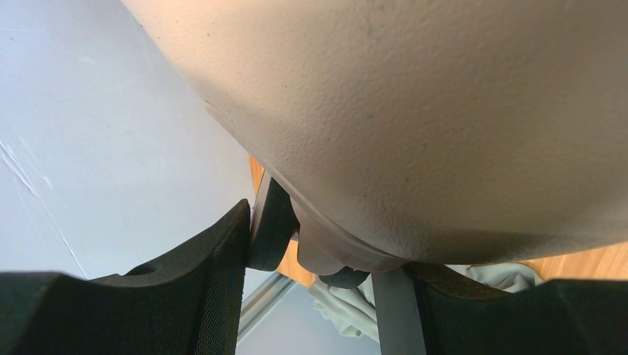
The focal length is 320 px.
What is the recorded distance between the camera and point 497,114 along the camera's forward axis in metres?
0.051

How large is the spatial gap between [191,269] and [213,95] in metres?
0.040

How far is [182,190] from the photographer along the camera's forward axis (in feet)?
1.290

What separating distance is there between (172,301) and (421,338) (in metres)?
0.048

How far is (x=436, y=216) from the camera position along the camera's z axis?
0.067 meters

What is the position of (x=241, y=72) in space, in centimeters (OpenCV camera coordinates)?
(-1.6, -2.2, 6.4)

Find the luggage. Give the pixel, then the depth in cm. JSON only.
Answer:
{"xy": [444, 111], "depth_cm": 5.3}

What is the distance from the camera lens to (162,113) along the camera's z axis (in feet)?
1.144

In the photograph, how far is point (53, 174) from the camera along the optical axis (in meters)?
0.280

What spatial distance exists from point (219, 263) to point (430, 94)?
2.78 inches

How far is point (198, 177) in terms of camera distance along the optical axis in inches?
16.14

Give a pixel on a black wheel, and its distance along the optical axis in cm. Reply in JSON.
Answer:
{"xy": [270, 229], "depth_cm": 11.4}

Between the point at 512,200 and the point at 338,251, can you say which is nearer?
the point at 512,200

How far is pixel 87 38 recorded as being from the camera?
27.5cm

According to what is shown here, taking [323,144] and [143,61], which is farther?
[143,61]

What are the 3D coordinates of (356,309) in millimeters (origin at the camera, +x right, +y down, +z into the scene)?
(43, 151, 373)

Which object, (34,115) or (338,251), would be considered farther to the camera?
(34,115)

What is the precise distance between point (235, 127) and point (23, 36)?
281 millimetres

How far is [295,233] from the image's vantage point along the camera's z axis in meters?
0.120
